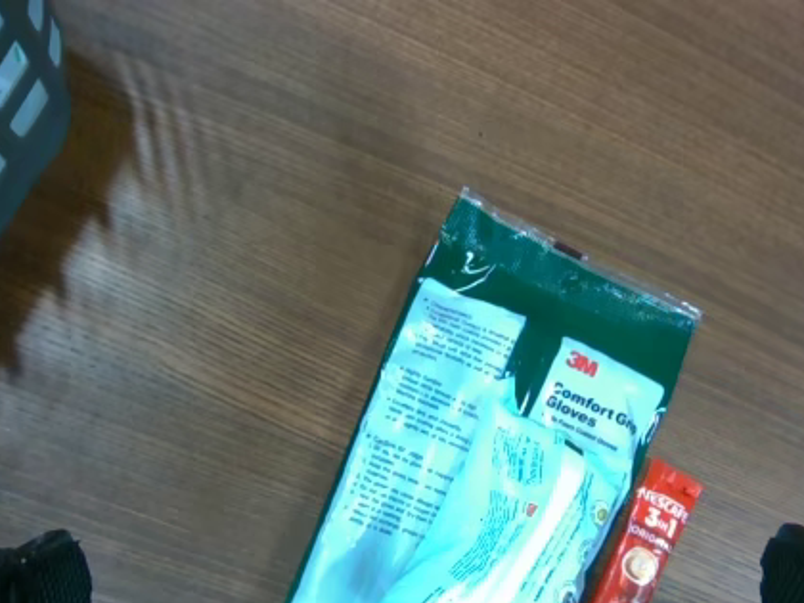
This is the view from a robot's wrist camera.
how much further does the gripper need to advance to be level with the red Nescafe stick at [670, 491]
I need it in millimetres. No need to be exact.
approximately 172 millimetres
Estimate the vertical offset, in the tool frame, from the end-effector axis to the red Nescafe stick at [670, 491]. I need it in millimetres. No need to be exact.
126 millimetres down
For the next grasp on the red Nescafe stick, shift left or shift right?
right
